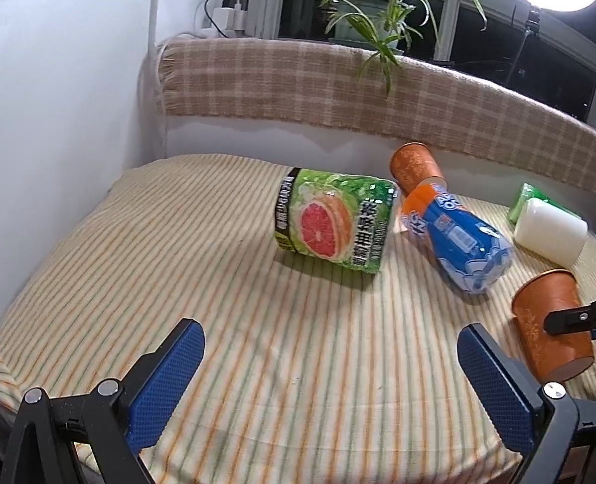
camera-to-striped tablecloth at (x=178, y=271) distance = 261 mm.
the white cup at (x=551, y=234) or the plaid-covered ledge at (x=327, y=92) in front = The white cup.
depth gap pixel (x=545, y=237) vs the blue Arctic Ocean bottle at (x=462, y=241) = 51 mm.
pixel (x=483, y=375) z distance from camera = 78 mm.
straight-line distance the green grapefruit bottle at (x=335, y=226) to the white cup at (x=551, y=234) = 301 mm.
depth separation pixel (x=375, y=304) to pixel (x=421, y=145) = 170 mm.
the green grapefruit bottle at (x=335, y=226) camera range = 243 mm.
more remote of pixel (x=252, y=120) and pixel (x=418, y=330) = Pixel (x=252, y=120).
